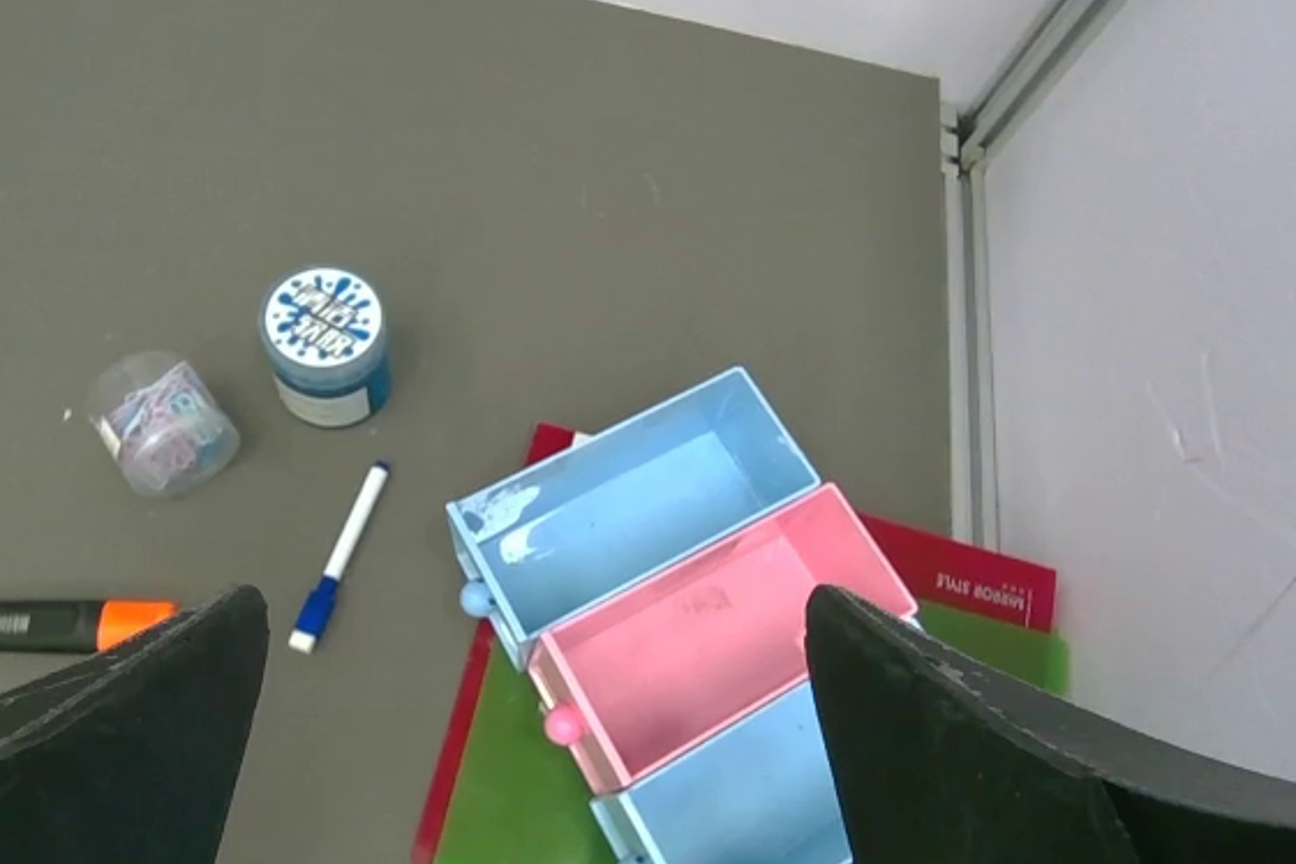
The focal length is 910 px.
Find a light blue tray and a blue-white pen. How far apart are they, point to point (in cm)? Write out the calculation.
Light blue tray: at (594, 518), depth ≈ 50.1 cm
Blue-white pen: at (317, 608), depth ≈ 46.8 cm
Difference in the image plane ≈ 15.2 cm
Depth difference = 50.1 - 46.8 = 3.3 cm
Straight-line distance = √(difference in the image plane² + depth difference²) = √(15.2² + 3.3²) = 15.6 cm
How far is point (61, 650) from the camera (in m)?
0.45
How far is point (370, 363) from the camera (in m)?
0.47
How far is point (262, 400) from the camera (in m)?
0.52
